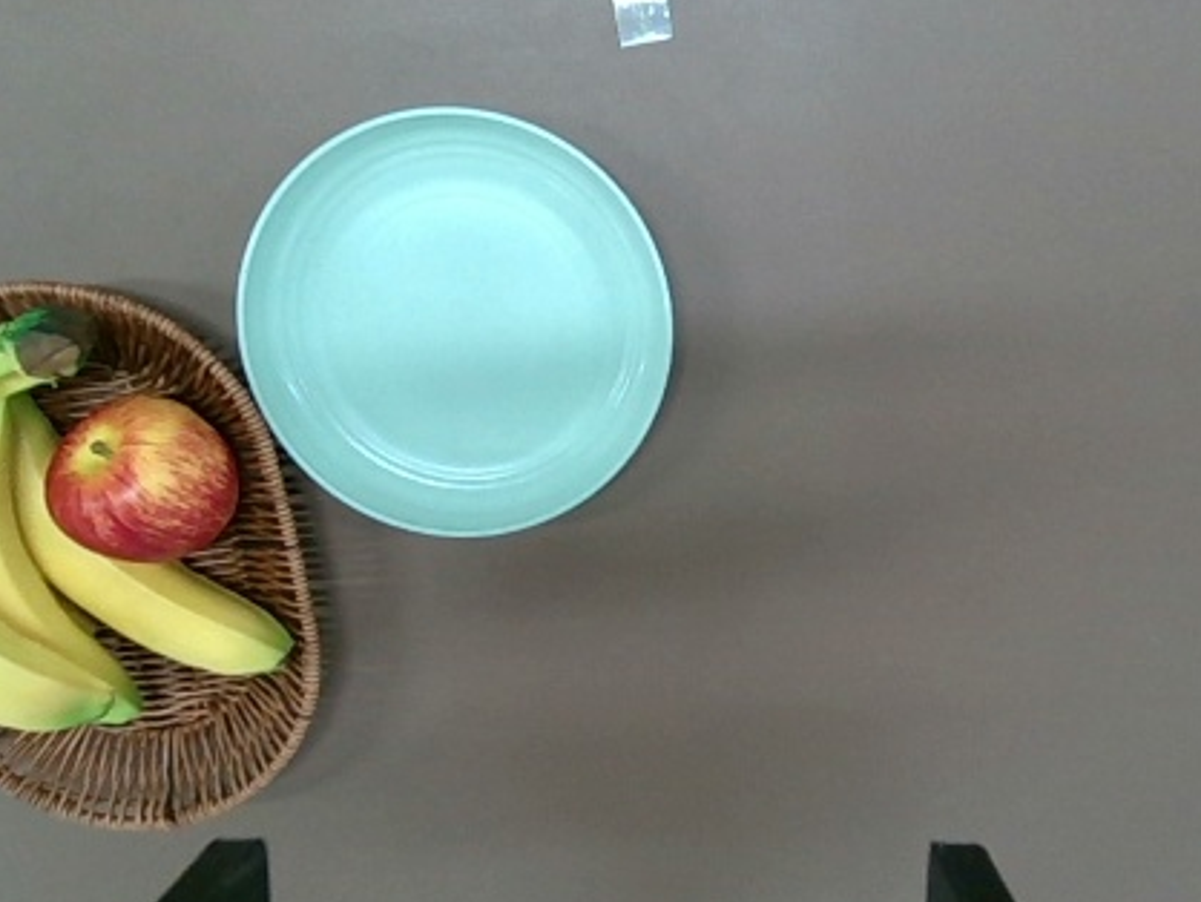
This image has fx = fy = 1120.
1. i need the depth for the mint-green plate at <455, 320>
The estimated depth of the mint-green plate at <455, 320> from the camera is 52.7 cm.
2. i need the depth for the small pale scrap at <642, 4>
The estimated depth of the small pale scrap at <642, 4> from the camera is 49.4 cm.
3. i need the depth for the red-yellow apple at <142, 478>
The estimated depth of the red-yellow apple at <142, 478> from the camera is 48.2 cm.
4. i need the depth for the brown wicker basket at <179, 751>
The estimated depth of the brown wicker basket at <179, 751> from the camera is 57.8 cm.
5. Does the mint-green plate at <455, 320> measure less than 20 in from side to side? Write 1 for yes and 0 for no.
1
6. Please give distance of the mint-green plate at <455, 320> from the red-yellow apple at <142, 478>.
The mint-green plate at <455, 320> and the red-yellow apple at <142, 478> sit about 15.4 cm from each other.
